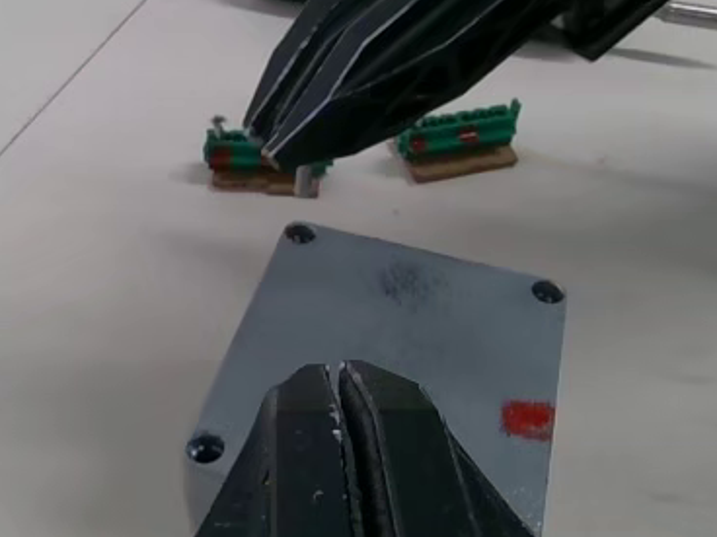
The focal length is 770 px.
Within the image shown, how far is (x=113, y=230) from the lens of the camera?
27.2 centimetres

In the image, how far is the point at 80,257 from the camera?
0.856ft

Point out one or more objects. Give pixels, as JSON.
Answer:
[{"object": "lid", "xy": [408, 370]}]

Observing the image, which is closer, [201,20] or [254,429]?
[254,429]

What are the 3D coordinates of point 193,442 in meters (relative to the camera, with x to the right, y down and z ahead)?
(-0.032, 0.034, 0.147)

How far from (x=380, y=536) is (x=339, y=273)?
125mm

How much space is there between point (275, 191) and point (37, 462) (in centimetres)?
13.4

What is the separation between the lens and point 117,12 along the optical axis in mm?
377

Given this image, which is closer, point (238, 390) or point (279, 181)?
point (238, 390)

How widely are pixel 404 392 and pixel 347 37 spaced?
3.74 inches

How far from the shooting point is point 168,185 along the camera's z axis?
11.45 inches

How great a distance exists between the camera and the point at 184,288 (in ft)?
0.837

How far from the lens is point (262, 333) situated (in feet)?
0.562

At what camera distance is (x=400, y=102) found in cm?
15.7

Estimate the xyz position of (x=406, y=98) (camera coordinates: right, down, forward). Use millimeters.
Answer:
(9, -33, 157)

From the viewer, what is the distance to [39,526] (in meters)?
0.190

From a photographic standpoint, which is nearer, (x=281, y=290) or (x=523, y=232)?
(x=281, y=290)

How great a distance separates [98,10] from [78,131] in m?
0.098
